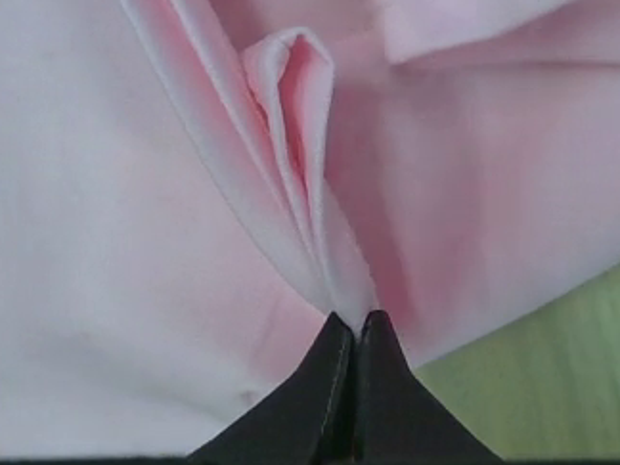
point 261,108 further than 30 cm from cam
No
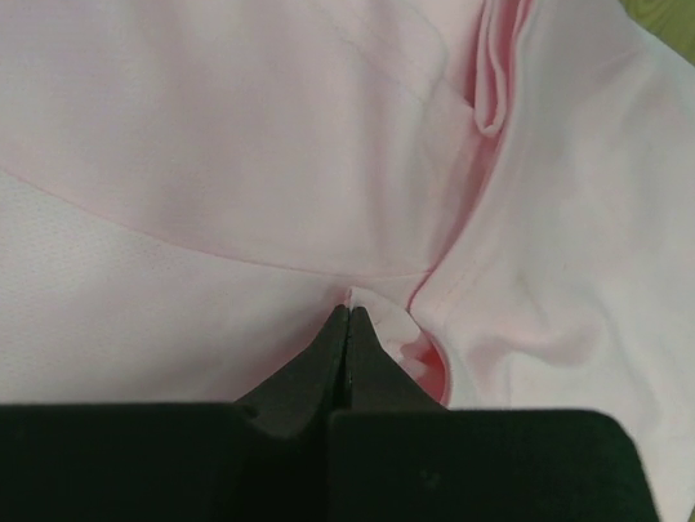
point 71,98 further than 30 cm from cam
No
